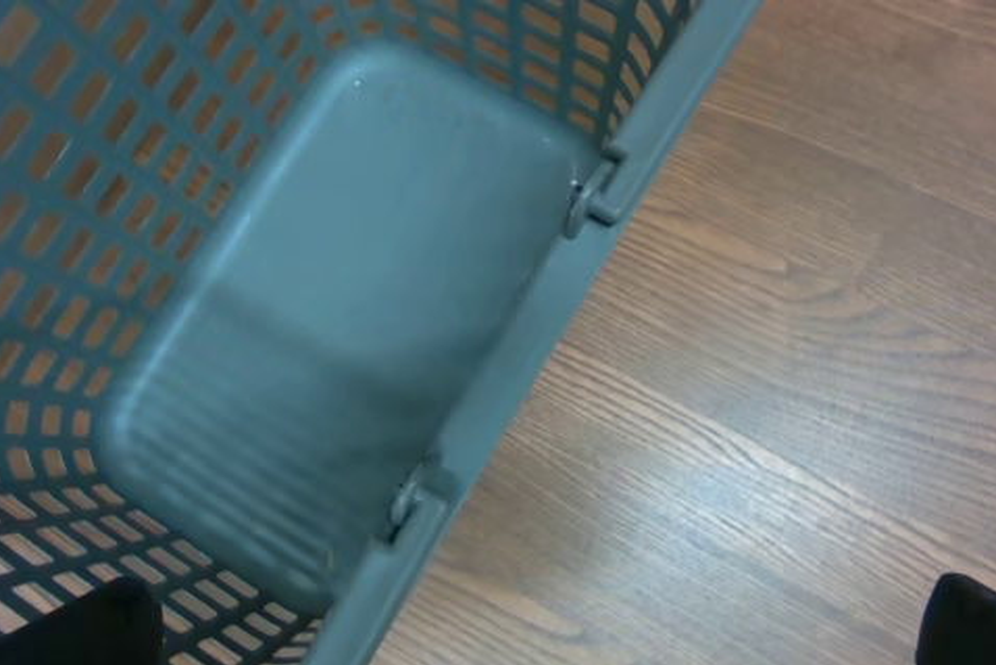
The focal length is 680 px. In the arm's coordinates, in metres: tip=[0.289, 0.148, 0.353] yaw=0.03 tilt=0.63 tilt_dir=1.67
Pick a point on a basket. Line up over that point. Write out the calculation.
Basket: at (236, 217)
Spot straight below the gripper: (546, 521)
Gap right in the image ≈ -0.216 m
Gap up in the image ≈ 0.206 m
Image right, in the arm's axes = (cos(yaw), sin(yaw)) = (cos(0.03), sin(0.03)) = (1.000, 0.030)
Image up, in the arm's axes = (-sin(yaw), cos(yaw)) = (-0.030, 1.000)
Move = gap right × image right + gap up × image up = -0.216 × (1.000, 0.030) + 0.206 × (-0.030, 1.000) = (-0.222, 0.200) m
Target = tip + move = (0.289, 0.148) + (-0.222, 0.200) = (0.067, 0.348) m
Length of the move = √((-0.222)² + 0.200²) = 0.299 m
Already lined up (within 0.02 m)? 0.299 ≥ 0.02, so no
